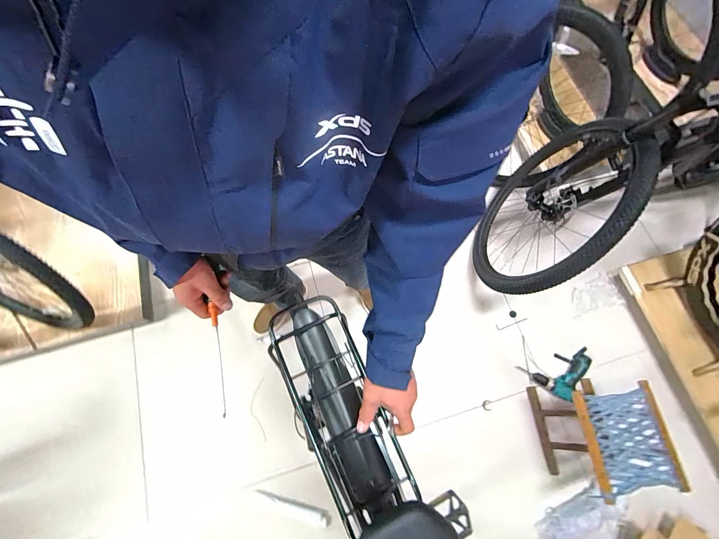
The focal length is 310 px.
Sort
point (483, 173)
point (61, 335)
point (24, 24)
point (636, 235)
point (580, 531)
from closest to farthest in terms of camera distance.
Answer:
point (24, 24), point (483, 173), point (580, 531), point (61, 335), point (636, 235)

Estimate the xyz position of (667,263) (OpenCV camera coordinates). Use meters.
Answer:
(1.207, -0.022, 1.232)

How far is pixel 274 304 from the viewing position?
1221 mm

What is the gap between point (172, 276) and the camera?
1.630 ft

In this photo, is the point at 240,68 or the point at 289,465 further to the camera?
the point at 289,465

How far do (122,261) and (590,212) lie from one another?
173.4 cm

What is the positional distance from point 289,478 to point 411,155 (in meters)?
1.234

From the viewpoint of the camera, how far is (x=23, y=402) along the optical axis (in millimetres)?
1232

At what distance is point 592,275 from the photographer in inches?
54.00

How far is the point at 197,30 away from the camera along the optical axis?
161 mm

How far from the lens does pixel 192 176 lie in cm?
22.2

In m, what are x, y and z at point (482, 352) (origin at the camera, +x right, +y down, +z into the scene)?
(0.495, 0.336, 1.272)

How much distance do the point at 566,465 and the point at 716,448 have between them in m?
0.462

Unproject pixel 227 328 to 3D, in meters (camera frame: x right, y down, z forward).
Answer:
(-0.547, 0.245, 1.302)

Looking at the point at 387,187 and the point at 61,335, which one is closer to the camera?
the point at 387,187

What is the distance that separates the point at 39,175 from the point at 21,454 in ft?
5.150

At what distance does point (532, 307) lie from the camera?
1293 millimetres

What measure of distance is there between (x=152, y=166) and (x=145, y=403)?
53.11 inches

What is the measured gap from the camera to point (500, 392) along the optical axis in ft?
3.981

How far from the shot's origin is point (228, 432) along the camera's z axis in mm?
1183

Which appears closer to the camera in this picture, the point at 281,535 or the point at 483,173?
the point at 483,173

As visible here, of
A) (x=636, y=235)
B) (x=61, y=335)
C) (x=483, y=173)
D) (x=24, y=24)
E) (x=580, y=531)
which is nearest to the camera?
(x=24, y=24)

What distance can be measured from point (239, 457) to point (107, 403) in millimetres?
552
